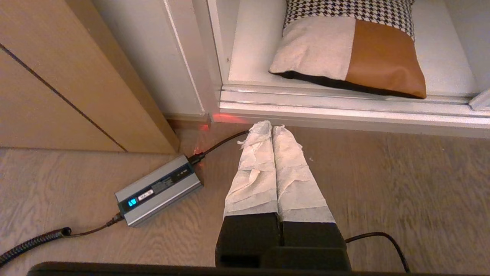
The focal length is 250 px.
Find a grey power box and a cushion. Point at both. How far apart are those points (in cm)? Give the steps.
Grey power box: pixel (172, 181), depth ≈ 67.2 cm
Cushion: pixel (346, 50), depth ≈ 66.3 cm
Difference in the image plane ≈ 58.4 cm
Depth difference = 67.2 - 66.3 = 0.9 cm
Total distance = √(difference in the image plane² + depth difference²) = √(58.4² + 0.9²) = 58.4 cm
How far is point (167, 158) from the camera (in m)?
0.753
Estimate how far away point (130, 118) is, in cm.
55.4
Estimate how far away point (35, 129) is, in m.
0.636
